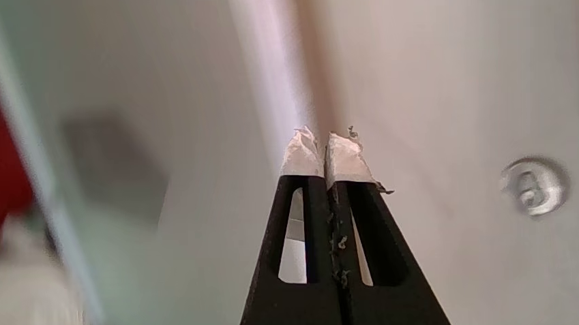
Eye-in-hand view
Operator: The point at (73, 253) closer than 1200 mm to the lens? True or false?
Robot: True
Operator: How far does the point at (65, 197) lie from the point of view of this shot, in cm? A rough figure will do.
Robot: 64 cm
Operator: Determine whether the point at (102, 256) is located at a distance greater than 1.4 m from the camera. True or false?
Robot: False
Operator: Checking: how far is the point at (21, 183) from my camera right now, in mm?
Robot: 749 mm
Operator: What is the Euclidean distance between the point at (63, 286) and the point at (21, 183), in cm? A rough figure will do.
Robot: 21 cm
